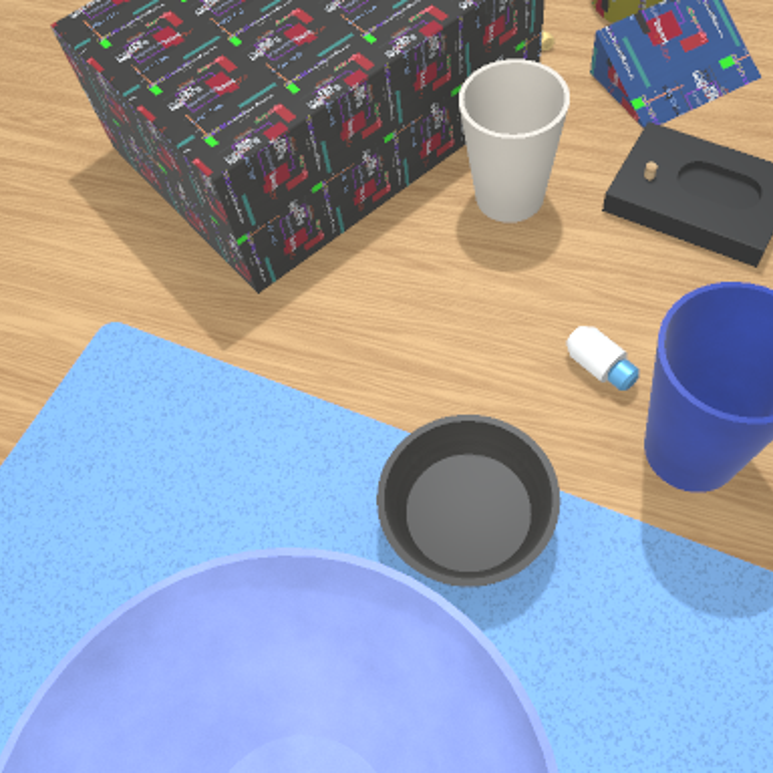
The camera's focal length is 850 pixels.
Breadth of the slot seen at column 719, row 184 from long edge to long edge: 30 mm
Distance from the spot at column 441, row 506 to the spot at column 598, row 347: 131 mm
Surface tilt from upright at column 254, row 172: 0 deg
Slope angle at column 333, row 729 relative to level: 35 deg
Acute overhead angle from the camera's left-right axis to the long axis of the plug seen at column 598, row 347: 49 deg
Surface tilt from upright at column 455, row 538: 90 deg
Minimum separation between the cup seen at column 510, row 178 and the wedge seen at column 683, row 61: 88 mm
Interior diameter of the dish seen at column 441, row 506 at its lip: 89 mm
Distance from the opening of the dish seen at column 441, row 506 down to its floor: 22 mm
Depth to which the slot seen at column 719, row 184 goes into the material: 6 mm
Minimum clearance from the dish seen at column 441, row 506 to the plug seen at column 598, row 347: 66 mm
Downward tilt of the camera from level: 61 deg
